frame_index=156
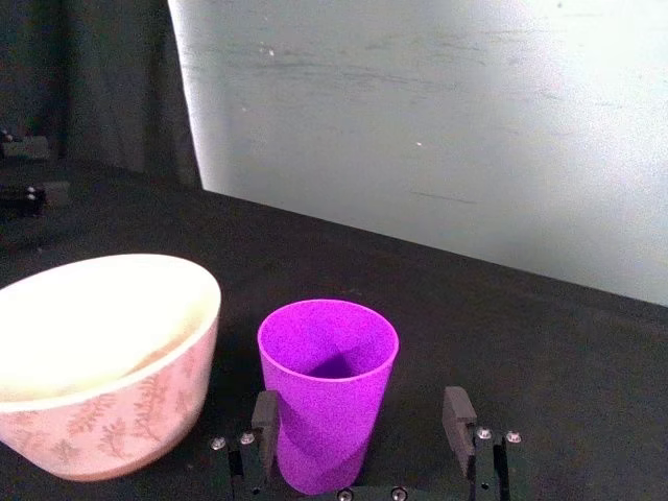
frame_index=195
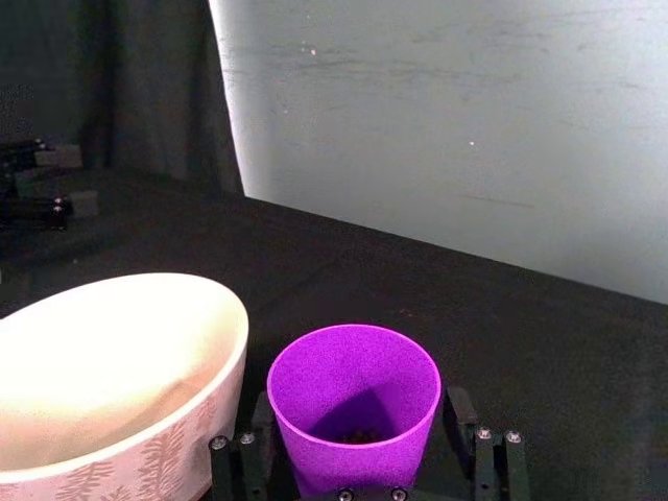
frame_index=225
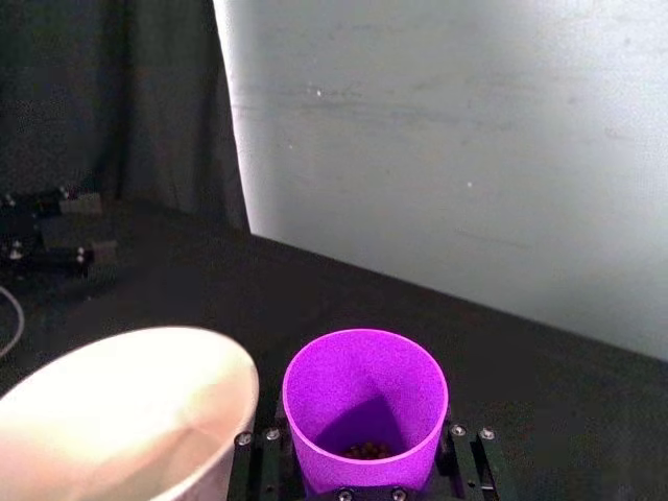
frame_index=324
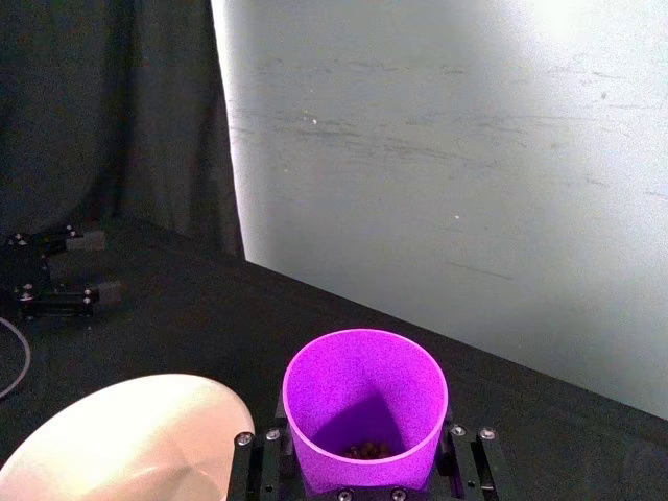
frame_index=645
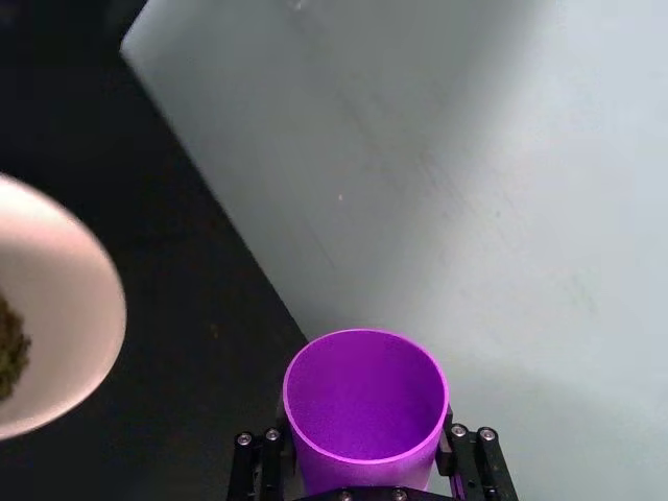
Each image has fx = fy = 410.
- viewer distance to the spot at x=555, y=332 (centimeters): 66.4
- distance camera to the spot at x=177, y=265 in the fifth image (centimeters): 38.8
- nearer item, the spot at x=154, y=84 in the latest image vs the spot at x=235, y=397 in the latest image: spot at x=235, y=397 in the latest image
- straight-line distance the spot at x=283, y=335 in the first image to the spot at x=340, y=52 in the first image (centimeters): 65.6
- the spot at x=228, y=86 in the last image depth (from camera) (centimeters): 80.5
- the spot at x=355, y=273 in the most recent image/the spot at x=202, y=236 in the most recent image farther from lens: spot at x=355, y=273 in the most recent image
